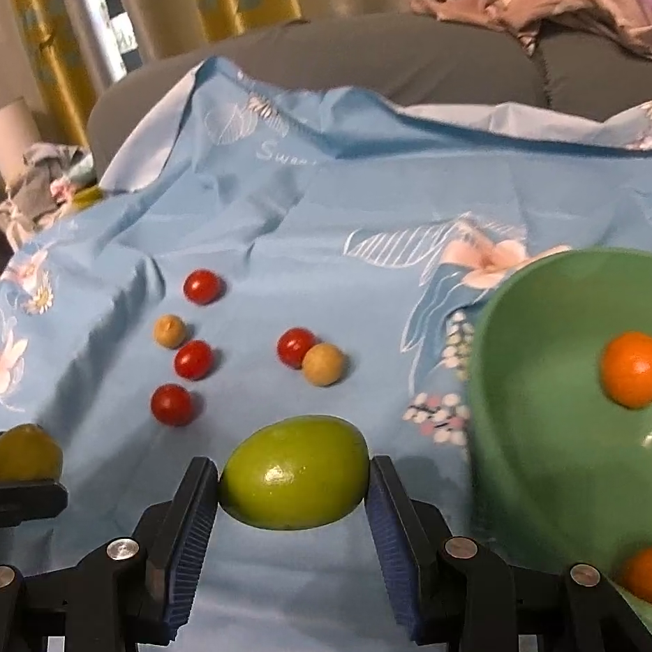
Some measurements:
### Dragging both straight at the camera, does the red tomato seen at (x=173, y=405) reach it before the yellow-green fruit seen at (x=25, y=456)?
no

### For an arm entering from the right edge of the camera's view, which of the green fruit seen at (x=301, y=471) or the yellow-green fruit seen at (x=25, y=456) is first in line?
the green fruit

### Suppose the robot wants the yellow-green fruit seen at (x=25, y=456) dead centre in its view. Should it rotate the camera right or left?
left

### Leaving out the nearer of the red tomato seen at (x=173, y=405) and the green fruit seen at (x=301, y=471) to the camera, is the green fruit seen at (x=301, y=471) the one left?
no

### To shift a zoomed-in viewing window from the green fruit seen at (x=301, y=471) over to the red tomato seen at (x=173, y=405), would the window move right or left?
left

